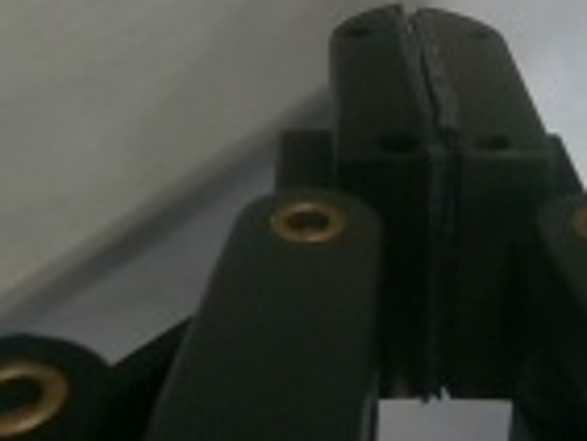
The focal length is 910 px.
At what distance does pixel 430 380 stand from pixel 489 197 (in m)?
0.019

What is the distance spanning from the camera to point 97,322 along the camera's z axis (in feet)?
0.593

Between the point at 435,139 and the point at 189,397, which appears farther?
the point at 435,139

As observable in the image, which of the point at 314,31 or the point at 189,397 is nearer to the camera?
the point at 189,397

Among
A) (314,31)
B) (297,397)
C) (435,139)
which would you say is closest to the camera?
(297,397)

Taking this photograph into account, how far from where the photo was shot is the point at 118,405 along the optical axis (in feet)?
0.222

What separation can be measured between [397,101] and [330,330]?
0.119ft

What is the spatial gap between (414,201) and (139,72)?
106mm

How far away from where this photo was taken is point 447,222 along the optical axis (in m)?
0.089

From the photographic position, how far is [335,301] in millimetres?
72

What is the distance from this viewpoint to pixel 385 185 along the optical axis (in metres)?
0.088

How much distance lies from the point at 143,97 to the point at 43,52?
0.074 feet

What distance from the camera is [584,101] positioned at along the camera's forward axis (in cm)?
16.9

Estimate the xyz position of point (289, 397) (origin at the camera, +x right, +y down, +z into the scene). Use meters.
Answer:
(0.000, 0.012, 0.062)

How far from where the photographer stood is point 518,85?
0.100 meters

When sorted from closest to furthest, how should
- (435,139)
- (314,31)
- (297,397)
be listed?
1. (297,397)
2. (435,139)
3. (314,31)

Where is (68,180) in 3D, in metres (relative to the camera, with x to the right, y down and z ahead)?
(-0.042, -0.008, 0.174)

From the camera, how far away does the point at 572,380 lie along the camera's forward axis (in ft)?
0.237

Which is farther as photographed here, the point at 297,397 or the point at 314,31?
the point at 314,31

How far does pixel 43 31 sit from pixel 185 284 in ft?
0.192

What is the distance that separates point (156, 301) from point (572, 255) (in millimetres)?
119

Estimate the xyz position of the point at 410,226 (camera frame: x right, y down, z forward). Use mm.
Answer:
(11, 0, 89)

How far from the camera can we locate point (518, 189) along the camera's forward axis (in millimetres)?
86
